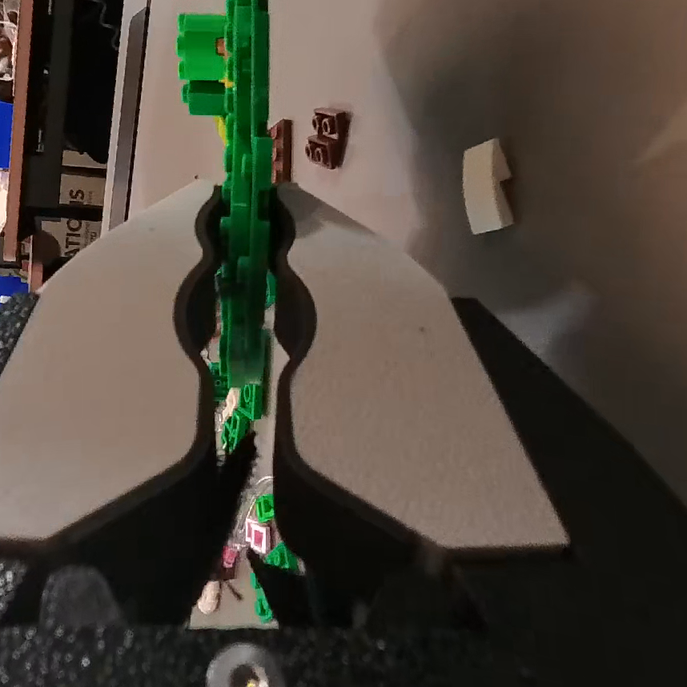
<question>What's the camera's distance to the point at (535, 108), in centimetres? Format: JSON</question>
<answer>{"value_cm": 11.9}</answer>
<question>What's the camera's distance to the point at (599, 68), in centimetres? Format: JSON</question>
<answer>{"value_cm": 10.7}</answer>
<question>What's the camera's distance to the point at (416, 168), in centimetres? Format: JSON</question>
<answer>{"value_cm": 15.2}</answer>
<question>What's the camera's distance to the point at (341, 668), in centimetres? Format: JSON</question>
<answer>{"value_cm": 5.6}</answer>
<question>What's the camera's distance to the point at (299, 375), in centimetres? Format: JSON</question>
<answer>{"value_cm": 8.4}</answer>
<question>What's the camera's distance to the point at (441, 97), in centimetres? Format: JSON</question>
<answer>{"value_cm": 14.3}</answer>
